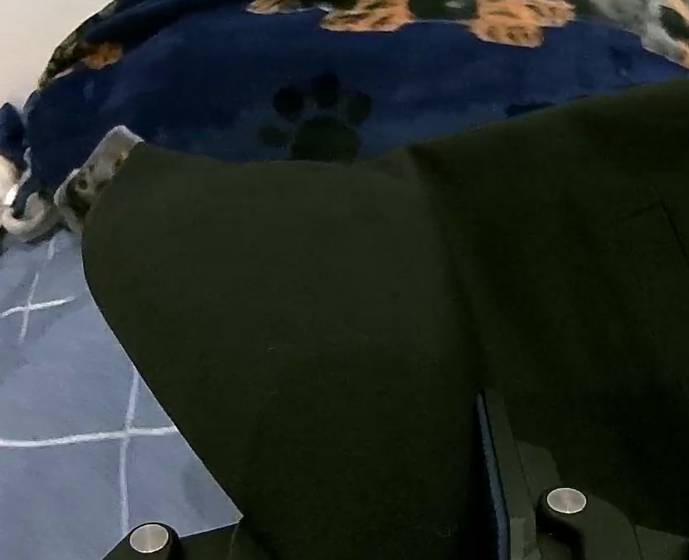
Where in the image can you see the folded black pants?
[596,305]

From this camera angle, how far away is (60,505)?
233 mm

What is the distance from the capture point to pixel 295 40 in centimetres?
32.2

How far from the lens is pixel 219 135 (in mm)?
334

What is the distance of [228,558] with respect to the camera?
2.79 inches

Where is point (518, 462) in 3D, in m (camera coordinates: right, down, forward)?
(0.033, 0.036, 0.091)

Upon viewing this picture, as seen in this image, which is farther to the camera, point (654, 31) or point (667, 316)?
point (654, 31)

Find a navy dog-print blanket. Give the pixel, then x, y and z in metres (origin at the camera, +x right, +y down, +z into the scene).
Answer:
(430, 40), at (0.054, -0.162, 0.314)

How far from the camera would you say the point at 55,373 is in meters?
0.296

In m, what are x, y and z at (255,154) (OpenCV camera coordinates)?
(-0.063, -0.085, 0.341)

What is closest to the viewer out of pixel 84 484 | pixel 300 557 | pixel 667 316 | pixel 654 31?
pixel 300 557

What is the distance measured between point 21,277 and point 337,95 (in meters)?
0.298

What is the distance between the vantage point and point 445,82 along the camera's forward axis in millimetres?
319

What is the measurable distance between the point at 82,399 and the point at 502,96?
1.108 ft

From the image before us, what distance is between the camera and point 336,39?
31.9 cm

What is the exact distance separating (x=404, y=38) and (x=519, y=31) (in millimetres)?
82

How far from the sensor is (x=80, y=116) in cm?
38.9

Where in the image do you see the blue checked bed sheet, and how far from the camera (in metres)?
[40, 455], 0.257 metres

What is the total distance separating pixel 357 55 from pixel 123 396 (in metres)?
0.259

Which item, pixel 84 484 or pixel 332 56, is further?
pixel 332 56
